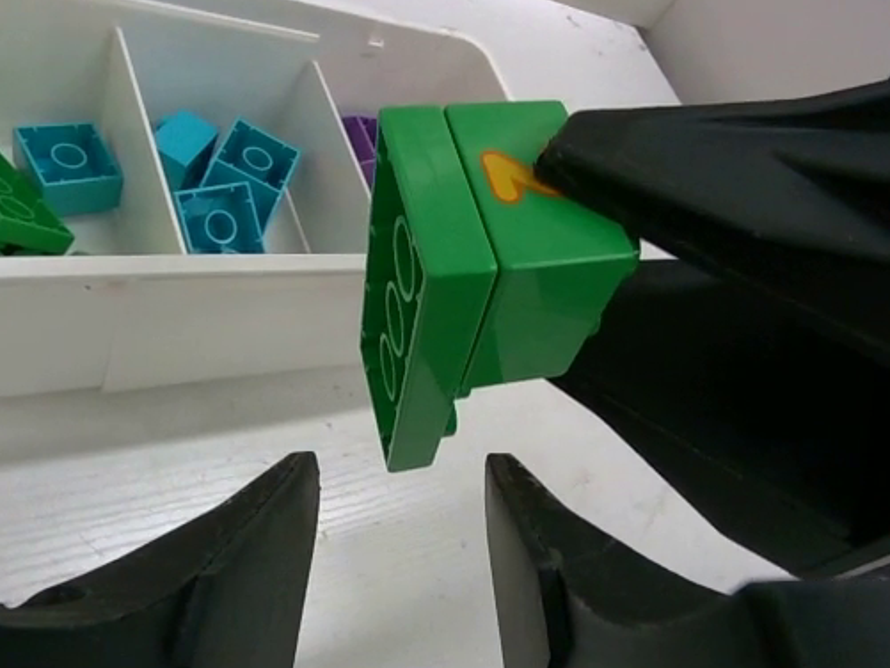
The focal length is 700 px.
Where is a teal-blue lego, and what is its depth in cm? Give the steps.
Position in the image: (68, 160)
Edge pixels: (66, 125), (70, 216)
Size in the image = √((70 − 66)² + (216 − 125)²) = 91 px
True size ≈ 3.8 cm
Depth = focal length × true size / size in the image = 700 × 3.8 / 91 = 29.2 cm
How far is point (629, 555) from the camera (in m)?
0.090
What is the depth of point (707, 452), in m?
0.124
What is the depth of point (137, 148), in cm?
26.4
